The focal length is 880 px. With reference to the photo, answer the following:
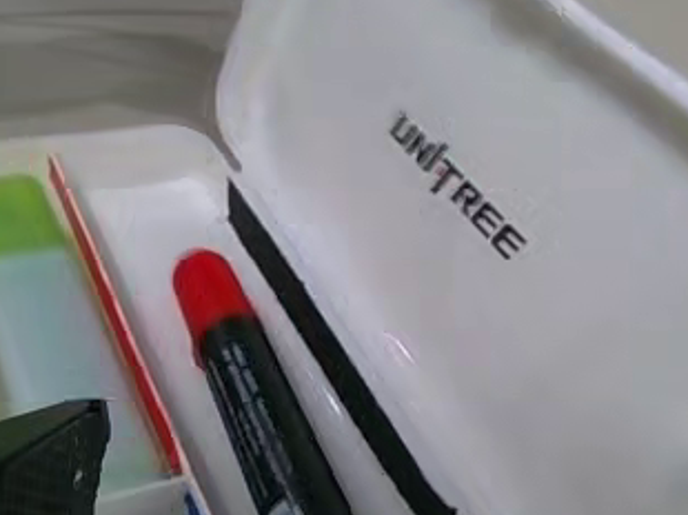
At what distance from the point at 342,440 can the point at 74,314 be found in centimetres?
7.6

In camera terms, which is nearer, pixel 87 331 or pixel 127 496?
pixel 127 496

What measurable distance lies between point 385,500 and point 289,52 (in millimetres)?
137

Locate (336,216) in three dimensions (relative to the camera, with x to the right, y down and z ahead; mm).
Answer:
(-2, -11, 240)

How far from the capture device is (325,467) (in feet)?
0.61

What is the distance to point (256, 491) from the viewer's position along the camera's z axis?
18.6 centimetres

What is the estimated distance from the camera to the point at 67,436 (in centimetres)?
8.8

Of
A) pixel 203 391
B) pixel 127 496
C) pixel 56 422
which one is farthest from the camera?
pixel 203 391

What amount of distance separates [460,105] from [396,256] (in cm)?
3.9

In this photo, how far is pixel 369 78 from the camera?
0.24m

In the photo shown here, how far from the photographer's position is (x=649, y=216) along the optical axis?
0.549ft

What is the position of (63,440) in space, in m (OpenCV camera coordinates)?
(-0.029, 0.019, 0.088)

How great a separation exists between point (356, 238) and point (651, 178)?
86 mm

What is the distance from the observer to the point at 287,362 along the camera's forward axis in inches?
9.15

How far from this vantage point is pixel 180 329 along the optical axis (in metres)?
0.24

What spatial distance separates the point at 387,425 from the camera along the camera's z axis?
0.648ft

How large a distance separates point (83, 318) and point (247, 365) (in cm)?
4.7

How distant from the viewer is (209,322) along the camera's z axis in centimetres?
21.9

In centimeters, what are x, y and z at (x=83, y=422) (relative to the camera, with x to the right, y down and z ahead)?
(-2.9, 1.8, 9.4)

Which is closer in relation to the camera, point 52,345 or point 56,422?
point 56,422

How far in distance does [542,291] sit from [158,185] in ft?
0.47

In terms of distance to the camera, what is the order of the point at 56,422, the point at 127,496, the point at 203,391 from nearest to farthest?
the point at 56,422, the point at 127,496, the point at 203,391
